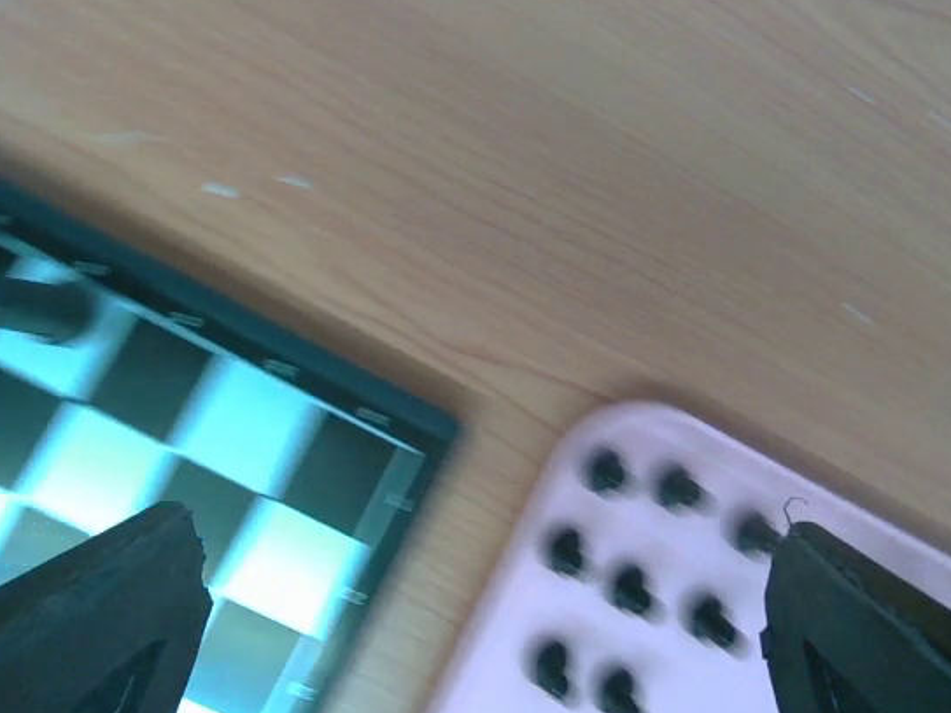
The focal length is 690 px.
> which direction should the robot hand go, and how much, to face the pink tray seen at <697, 687> straight on
72 millimetres to the right / 148 millimetres down
> How far forward must the end effector still travel before its fingertips draw even with the pink tray seen at <697, 687>?
Around 86 millimetres
